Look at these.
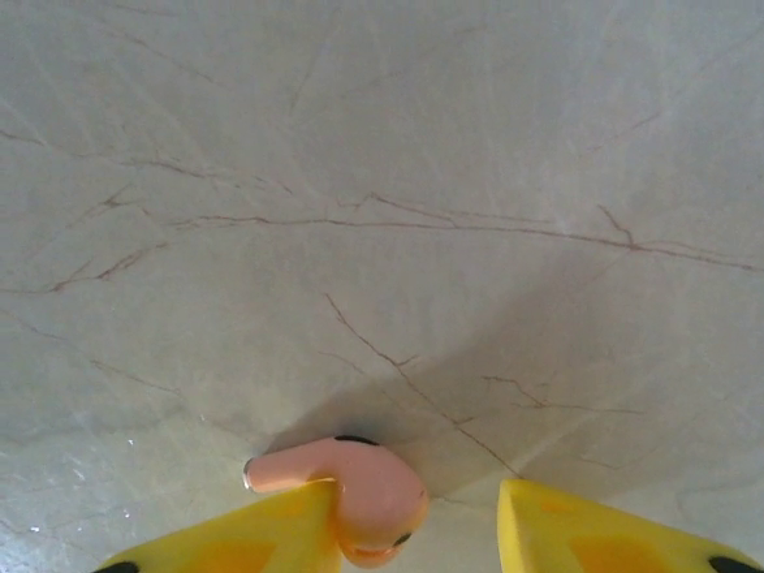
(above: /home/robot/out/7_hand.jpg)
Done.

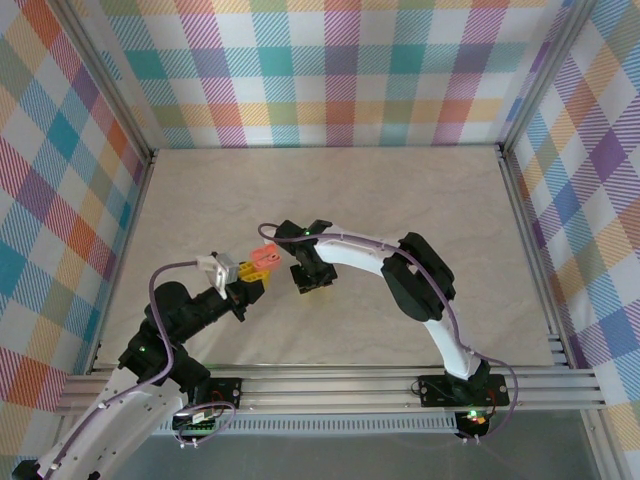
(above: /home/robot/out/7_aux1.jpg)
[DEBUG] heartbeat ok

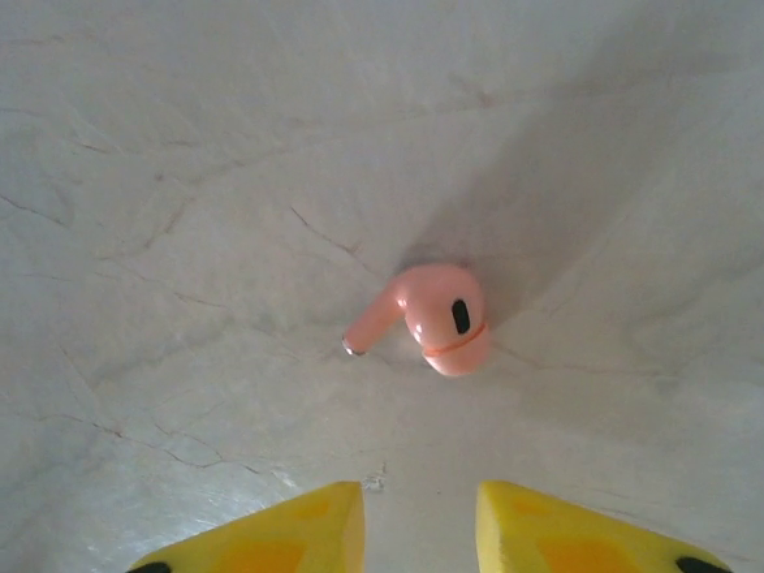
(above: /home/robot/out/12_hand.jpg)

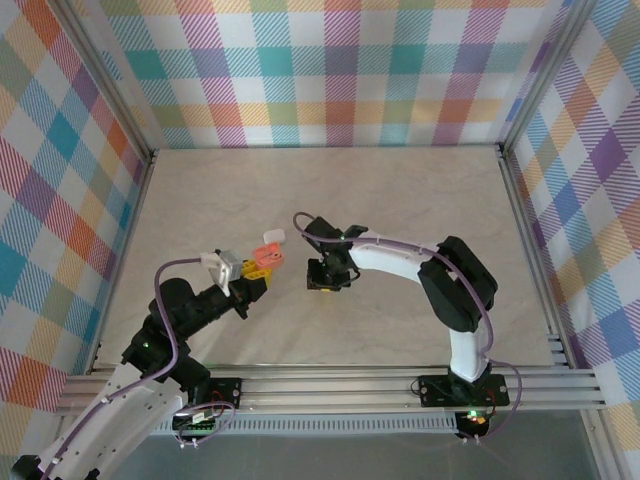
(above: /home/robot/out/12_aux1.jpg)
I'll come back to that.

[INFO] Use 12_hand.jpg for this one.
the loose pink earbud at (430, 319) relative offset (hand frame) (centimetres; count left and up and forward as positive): (0, 3, 2)
